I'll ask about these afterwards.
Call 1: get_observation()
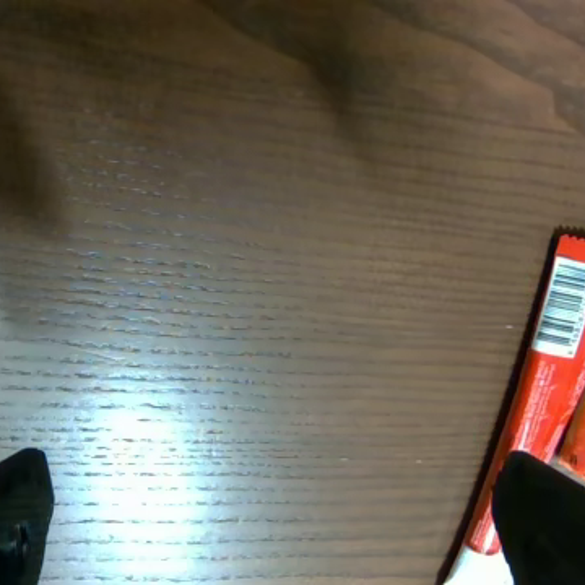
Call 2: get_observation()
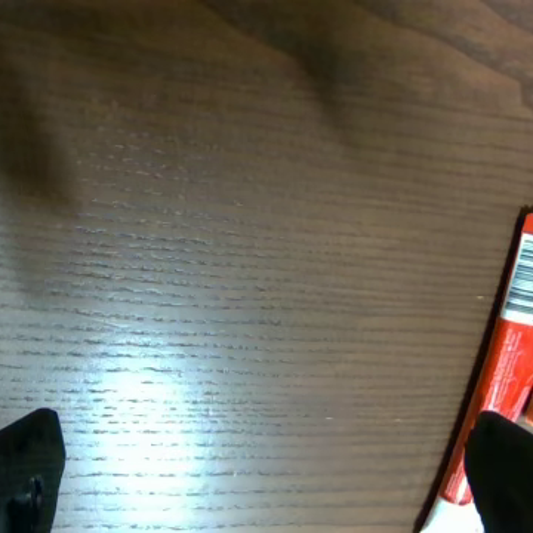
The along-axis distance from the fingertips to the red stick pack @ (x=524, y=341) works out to 0.083 m.
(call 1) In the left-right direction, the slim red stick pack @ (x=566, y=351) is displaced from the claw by 0.104 m right.
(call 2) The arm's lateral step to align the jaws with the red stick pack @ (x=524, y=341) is 0.103 m right.
